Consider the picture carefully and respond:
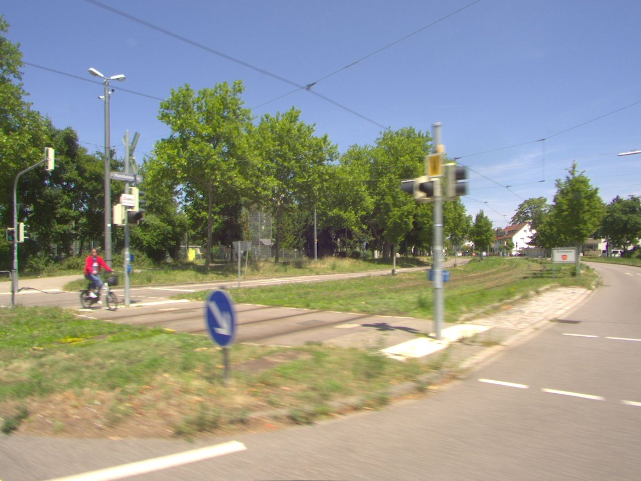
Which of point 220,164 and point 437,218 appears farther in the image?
point 437,218

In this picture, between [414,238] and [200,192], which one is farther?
[414,238]

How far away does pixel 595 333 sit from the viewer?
7998 millimetres

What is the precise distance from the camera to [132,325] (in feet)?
26.0

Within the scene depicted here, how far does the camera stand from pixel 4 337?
7.00 m

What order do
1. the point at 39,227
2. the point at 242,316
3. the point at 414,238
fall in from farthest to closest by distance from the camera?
the point at 414,238 → the point at 39,227 → the point at 242,316

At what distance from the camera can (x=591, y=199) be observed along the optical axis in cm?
2398

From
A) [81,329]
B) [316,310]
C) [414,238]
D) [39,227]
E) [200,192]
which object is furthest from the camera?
[414,238]

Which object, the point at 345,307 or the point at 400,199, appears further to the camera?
the point at 400,199

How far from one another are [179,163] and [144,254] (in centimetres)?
1118

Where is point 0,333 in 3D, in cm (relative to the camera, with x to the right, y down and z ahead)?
(-633, 177, 741)

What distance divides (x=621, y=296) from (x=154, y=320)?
16.3m

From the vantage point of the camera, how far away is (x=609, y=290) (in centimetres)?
1803

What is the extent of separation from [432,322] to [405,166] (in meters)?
36.1

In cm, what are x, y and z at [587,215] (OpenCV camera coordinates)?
(1543, -138, 2371)

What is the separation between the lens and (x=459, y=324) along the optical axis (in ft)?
29.1

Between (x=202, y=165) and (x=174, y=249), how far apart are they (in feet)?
37.4

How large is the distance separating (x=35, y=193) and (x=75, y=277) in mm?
9028

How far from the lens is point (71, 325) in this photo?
8266mm

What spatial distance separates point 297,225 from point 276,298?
37.4 metres

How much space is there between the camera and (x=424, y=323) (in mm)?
8881

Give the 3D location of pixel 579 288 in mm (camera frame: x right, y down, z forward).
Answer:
(11562, 2087, 18223)

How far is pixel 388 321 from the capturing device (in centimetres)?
911
